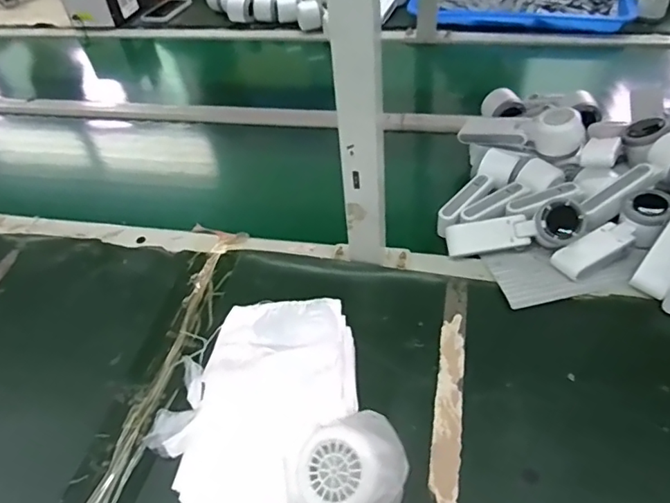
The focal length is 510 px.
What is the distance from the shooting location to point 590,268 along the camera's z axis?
612 millimetres

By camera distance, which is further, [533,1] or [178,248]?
[533,1]

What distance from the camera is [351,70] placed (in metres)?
0.472

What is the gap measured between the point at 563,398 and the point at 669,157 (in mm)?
349

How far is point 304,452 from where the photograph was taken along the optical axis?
1.098 feet

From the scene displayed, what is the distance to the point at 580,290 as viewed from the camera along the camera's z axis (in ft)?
1.968

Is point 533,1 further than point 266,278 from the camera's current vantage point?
Yes

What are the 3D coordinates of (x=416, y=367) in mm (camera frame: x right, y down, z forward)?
(89, 126, 555)

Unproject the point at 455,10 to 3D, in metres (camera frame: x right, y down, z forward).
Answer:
(0.268, -0.536, 1.151)

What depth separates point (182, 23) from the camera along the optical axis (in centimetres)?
133.5

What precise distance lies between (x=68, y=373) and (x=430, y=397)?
0.412 metres

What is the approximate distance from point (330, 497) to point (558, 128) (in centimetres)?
57.5

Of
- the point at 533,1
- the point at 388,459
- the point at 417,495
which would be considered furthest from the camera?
the point at 533,1

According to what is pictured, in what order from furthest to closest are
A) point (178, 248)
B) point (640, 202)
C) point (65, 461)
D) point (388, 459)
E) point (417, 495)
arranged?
point (178, 248), point (640, 202), point (65, 461), point (417, 495), point (388, 459)

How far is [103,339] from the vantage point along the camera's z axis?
61.9 cm

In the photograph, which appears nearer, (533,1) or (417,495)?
(417,495)

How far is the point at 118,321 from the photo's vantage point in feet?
2.074

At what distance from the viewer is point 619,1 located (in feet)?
3.709

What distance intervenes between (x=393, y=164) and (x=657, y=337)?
2.665 ft

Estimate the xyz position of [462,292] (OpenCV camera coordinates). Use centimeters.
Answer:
(15.2, 4.9, 61.3)

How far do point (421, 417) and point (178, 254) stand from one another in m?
0.394

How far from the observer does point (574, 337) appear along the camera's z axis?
0.553m

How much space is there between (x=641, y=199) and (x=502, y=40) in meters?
0.632
